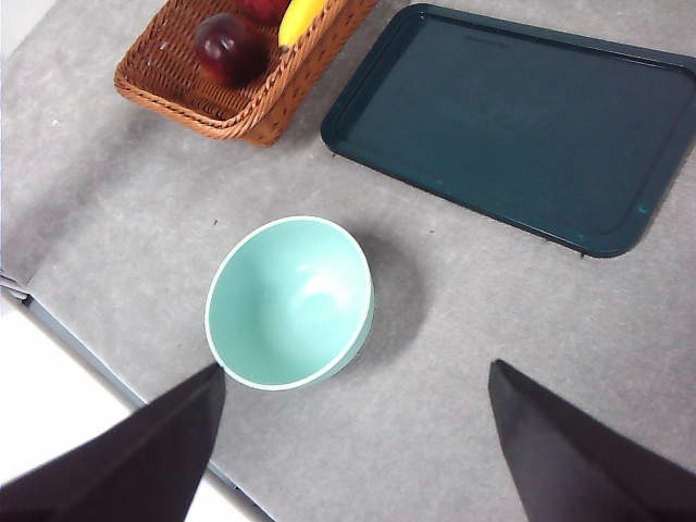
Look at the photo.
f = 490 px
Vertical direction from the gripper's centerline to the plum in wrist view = up
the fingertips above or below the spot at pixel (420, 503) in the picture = above
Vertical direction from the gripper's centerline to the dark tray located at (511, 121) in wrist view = up
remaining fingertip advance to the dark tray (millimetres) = 283
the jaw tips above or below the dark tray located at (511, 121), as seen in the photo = below
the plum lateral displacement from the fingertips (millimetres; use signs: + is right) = -114
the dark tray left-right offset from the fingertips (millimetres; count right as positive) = 118
